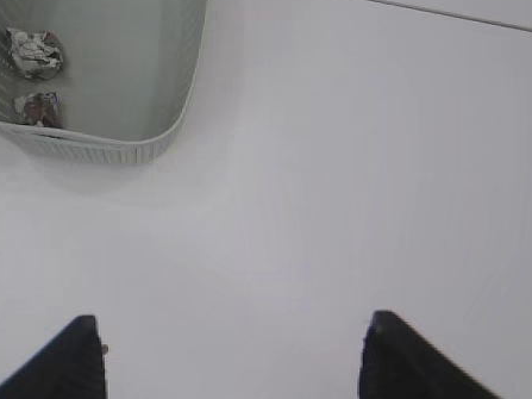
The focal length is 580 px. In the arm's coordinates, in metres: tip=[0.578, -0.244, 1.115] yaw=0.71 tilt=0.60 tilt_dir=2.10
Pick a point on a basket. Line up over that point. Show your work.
Basket: at (81, 135)
Where the gripper would land: (171, 310)
Gap right in the image ≈ -0.060 m
Gap up in the image ≈ 0.111 m
Image right, in the arm's axes = (cos(yaw), sin(yaw)) = (cos(0.71), sin(0.71)) = (0.758, 0.652)
Image up, in the arm's axes = (-sin(yaw), cos(yaw)) = (-0.652, 0.758)
Move = gap right × image right + gap up × image up = -0.060 × (0.758, 0.652) + 0.111 × (-0.652, 0.758) = (-0.118, 0.045) m
Goal = tip + move = (0.578, -0.244) + (-0.118, 0.045) = (0.460, -0.199) m
Length of the move = √((-0.118)² + 0.045²) = 0.126 m
Lined up before moving (within 0.02 m)? 0.126 ≥ 0.02, so no
